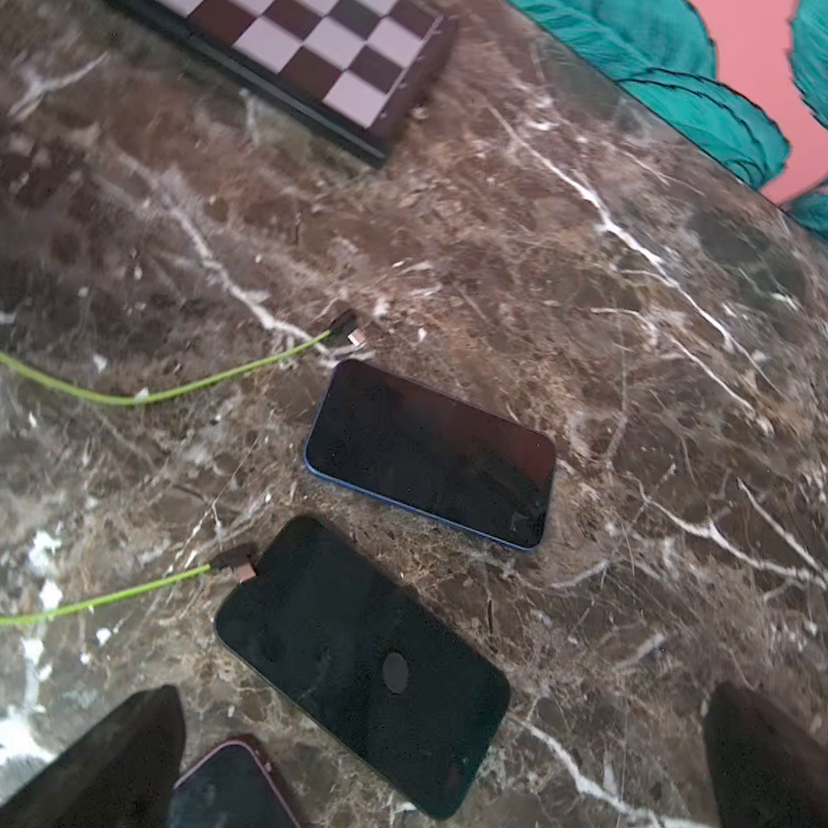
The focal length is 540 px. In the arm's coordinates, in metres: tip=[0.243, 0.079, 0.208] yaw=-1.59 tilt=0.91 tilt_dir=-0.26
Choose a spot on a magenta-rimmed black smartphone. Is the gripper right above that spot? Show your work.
Magenta-rimmed black smartphone: at (232, 824)
Going straight down, the gripper lands at: (326, 681)
Error right in the image ≈ -0.036 m
Error up in the image ≈ -0.053 m
Image right, in the arm's axes = (cos(yaw), sin(yaw)) = (cos(-1.59), sin(-1.59)) = (-0.019, -1.000)
Image up, in the arm's axes = (-sin(yaw), cos(yaw)) = (1.000, -0.019)
Move = error right * image right + error up * image up = -0.036 * (-0.019, -1.000) + (-0.053) * (1.000, -0.019) = (-0.052, 0.037) m
New position = tip + move = (0.243, 0.079) + (-0.052, 0.037) = (0.191, 0.116) m
Distance to move = sqrt((-0.052)^2 + 0.037^2) = 0.064 m
Lined up (within 0.02 m)? 0.064 >= 0.02, so no
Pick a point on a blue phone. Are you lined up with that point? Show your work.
Blue phone: at (405, 443)
Going straight down, the gripper lands at: (326, 681)
Error right in the image ≈ 0.035 m
Error up in the image ≈ 0.117 m
Image right, in the arm's axes = (cos(yaw), sin(yaw)) = (cos(-1.59), sin(-1.59)) = (-0.019, -1.000)
Image up, in the arm's axes = (-sin(yaw), cos(yaw)) = (1.000, -0.019)
Move = error right * image right + error up * image up = 0.035 * (-0.019, -1.000) + 0.117 * (1.000, -0.019) = (0.116, -0.037) m
New position = tip + move = (0.243, 0.079) + (0.116, -0.037) = (0.359, 0.042) m
Distance to move = sqrt(0.116^2 + (-0.037)^2) = 0.122 m
Lined up (within 0.02 m)? 0.122 >= 0.02, so no
